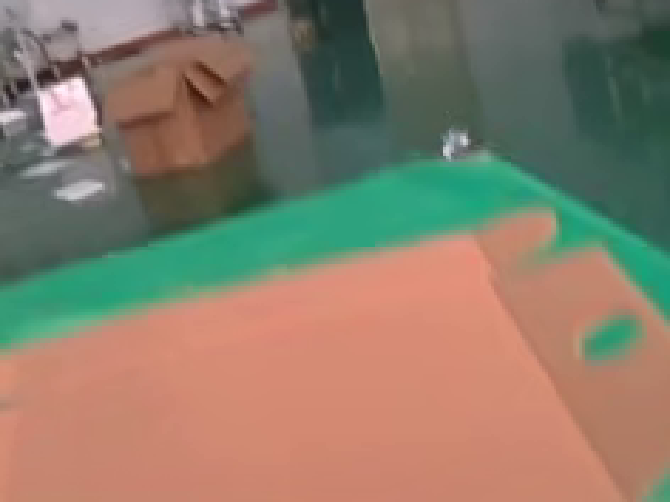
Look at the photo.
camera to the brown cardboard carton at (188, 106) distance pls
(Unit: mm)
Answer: Roughly 3873 mm from the viewpoint.
